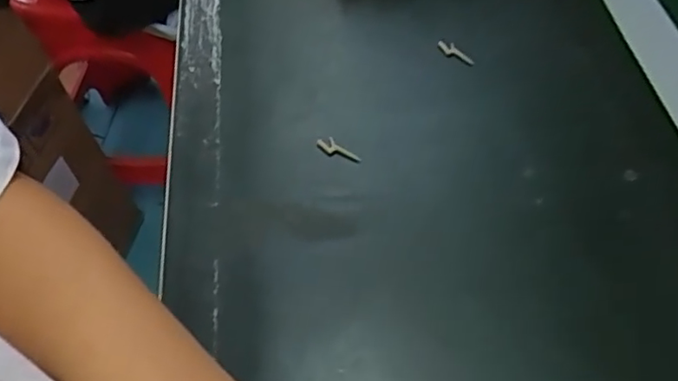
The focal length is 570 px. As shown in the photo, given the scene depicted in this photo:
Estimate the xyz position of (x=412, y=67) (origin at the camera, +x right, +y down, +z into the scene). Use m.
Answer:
(0.050, -0.084, 0.387)

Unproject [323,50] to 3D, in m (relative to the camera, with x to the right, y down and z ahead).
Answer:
(-0.011, -0.099, 0.401)

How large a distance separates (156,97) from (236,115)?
108.1 centimetres

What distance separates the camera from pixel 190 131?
353 millimetres

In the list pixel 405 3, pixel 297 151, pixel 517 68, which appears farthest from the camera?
pixel 405 3

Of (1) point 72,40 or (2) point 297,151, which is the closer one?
(2) point 297,151

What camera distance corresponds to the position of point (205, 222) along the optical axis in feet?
1.032

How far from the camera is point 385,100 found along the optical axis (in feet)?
1.232

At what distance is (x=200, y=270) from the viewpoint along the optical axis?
0.983 feet

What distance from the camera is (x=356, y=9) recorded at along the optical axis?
1.391ft

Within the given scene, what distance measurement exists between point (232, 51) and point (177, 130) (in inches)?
3.16

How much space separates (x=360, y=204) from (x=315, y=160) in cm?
4.2

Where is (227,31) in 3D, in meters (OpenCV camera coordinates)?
(-0.080, -0.114, 0.407)

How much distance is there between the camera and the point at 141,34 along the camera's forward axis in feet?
2.965

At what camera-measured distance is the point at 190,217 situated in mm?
316

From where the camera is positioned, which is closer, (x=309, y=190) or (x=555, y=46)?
(x=309, y=190)

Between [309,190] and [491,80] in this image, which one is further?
[491,80]

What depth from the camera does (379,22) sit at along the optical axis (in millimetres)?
413

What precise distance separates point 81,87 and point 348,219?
125.4 centimetres

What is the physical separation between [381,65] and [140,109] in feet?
3.642

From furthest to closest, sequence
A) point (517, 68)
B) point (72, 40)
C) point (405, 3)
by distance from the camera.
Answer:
point (72, 40) → point (405, 3) → point (517, 68)

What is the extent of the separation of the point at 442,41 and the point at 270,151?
0.464ft

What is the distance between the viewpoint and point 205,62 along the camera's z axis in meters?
0.390
